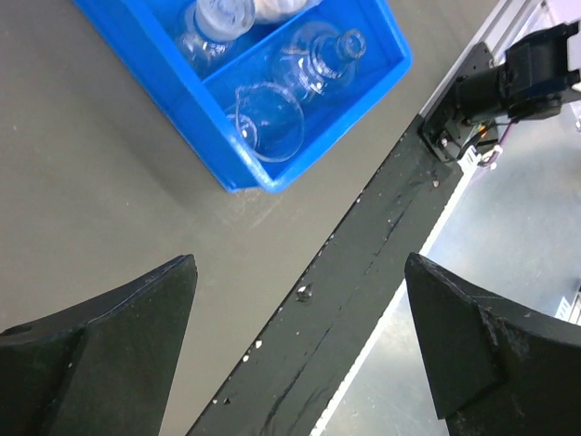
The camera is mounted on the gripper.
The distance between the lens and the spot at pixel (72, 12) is 0.268 meters.
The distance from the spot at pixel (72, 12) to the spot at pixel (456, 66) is 0.458 meters.
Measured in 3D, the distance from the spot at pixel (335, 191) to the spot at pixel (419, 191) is 0.130 meters.
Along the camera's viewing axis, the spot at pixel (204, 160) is 0.311 meters out.
